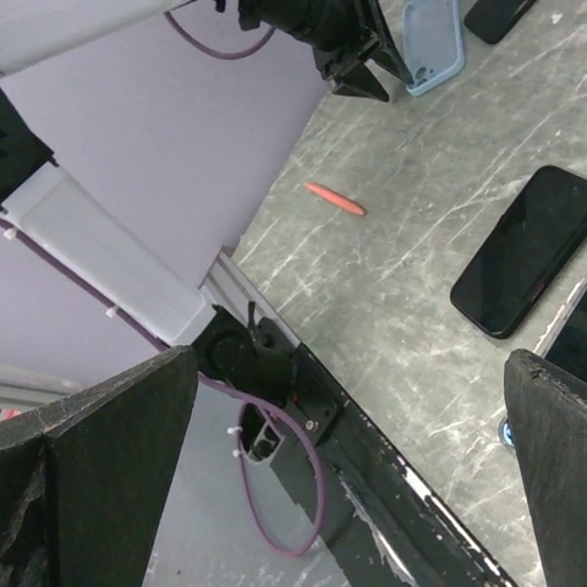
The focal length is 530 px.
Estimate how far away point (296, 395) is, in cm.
59.3
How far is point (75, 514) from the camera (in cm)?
8.8
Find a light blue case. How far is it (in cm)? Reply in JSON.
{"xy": [434, 54], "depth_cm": 63.5}
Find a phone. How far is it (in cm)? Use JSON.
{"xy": [549, 219], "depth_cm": 44.7}
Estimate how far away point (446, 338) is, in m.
0.495
